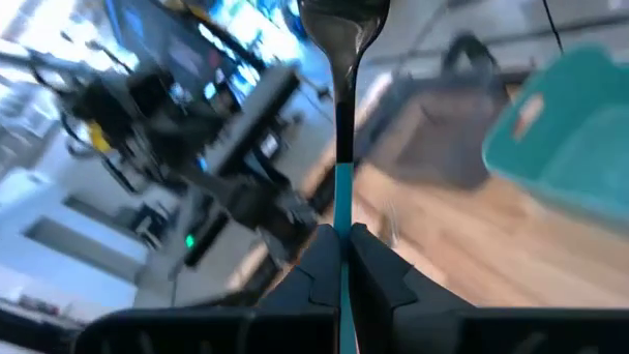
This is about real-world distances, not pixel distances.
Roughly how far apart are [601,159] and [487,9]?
2423mm

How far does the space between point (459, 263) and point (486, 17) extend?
2399 millimetres

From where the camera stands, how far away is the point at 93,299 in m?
4.07

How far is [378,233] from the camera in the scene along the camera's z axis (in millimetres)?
485

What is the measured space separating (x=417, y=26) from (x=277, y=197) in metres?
2.92

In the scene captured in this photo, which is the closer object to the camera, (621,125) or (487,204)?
(621,125)

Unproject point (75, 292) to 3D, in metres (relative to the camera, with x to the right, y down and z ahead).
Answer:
(-2.905, 1.401, 4.006)

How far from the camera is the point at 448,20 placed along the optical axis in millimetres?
2599

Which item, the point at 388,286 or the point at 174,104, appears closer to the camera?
the point at 388,286

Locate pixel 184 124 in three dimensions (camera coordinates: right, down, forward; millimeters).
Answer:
(-148, -59, 381)

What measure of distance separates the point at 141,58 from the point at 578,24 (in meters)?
1.92

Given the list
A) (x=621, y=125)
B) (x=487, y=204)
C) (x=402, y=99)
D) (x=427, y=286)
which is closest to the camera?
(x=427, y=286)

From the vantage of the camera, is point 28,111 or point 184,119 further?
point 28,111

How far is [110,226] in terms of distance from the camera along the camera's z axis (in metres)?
4.40

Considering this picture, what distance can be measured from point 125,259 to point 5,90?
233.0cm

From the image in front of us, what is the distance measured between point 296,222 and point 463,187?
32.4 centimetres

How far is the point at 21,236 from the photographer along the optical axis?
12.920ft

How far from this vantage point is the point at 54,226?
413.4 centimetres

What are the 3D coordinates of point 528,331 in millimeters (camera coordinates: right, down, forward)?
(23, 17, 36)

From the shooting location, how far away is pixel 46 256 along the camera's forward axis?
4.00 meters

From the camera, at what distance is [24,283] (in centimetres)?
381.2

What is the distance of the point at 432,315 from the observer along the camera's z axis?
4.8 cm

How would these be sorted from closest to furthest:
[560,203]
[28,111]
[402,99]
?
[560,203], [402,99], [28,111]
